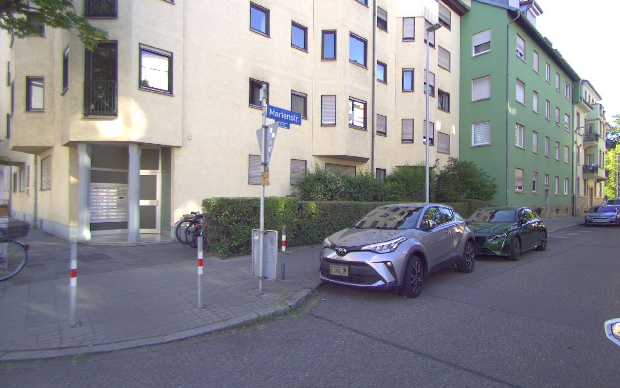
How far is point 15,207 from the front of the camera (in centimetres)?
1959

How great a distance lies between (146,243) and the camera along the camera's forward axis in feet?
28.1

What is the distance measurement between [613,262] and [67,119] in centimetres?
1471

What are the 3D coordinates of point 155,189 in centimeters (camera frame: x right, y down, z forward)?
(-560, -22, 1132)

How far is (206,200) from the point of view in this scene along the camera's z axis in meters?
7.82

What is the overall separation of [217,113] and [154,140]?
257 cm

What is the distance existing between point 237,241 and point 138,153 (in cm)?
598

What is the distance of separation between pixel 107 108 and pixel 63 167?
112 inches

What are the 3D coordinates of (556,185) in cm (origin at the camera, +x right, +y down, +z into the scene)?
(2242, -98, 2923)

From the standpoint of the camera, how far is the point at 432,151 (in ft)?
60.3

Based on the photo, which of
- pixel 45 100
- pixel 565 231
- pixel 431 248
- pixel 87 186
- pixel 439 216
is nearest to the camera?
pixel 431 248

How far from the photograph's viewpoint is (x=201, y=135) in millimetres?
10514

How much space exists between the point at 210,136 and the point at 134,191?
2883mm

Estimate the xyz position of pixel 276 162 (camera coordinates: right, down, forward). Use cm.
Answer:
(-142, -126, 1252)

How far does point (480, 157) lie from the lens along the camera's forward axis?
21359mm

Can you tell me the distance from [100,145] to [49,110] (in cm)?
294

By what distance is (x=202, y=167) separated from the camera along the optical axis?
10550mm

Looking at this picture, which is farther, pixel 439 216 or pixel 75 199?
pixel 75 199

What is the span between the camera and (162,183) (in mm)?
10920

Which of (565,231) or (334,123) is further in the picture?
(565,231)

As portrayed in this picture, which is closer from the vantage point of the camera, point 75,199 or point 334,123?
point 75,199

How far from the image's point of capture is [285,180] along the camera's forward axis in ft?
42.0

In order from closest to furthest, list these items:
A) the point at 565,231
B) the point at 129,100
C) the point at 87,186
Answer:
the point at 129,100, the point at 87,186, the point at 565,231
